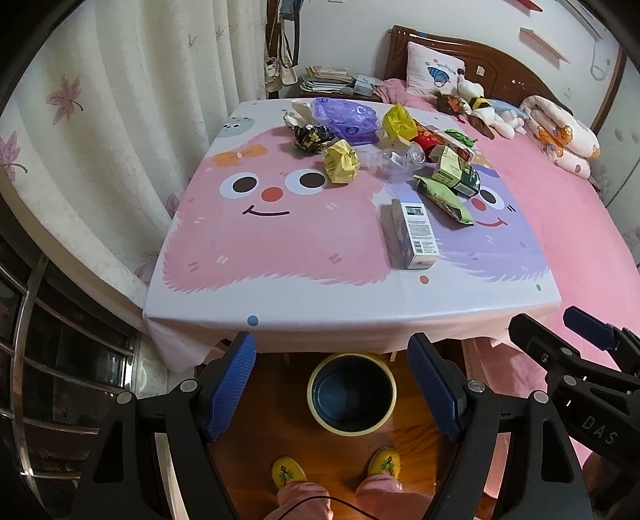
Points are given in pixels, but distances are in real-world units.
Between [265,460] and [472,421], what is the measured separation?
2.805ft

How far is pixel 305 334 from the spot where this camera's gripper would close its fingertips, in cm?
13.9

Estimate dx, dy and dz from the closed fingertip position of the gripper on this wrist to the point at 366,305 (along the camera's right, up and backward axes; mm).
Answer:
(40, 0, -129)

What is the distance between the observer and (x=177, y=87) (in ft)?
1.024

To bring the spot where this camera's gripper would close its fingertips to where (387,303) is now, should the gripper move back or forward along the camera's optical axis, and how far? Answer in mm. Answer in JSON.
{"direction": "forward", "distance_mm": 131}

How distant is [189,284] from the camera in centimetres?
25.5

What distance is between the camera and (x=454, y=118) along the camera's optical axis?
95.9 cm

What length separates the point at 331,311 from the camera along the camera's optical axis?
0.254 metres

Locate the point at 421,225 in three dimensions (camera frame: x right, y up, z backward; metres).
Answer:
(0.117, 0.060, -0.296)

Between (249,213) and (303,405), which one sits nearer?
(249,213)

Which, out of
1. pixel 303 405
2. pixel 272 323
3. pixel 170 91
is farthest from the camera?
pixel 303 405

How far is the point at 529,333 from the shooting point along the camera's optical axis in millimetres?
100

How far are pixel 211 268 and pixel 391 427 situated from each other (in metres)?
0.790

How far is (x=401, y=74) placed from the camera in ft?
3.687

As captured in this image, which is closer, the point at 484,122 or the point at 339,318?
the point at 339,318

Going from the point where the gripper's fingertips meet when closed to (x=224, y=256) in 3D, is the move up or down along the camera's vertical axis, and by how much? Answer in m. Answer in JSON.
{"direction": "up", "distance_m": 0.054}

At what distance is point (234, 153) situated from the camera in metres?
0.395

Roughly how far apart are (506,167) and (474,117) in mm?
404

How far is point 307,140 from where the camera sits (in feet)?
1.256

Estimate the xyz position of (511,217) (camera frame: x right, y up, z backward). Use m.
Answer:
(0.343, 0.103, -0.365)

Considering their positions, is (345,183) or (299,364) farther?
(299,364)

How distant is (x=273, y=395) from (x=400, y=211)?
725 millimetres

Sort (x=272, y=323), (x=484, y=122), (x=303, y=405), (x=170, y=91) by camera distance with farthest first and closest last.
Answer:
(x=484, y=122)
(x=303, y=405)
(x=170, y=91)
(x=272, y=323)

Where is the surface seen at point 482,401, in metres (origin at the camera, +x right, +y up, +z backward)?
(0.055, -0.047, -0.068)

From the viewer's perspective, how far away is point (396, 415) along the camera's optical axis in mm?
743

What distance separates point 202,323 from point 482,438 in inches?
10.40

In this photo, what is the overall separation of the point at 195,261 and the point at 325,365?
494 millimetres
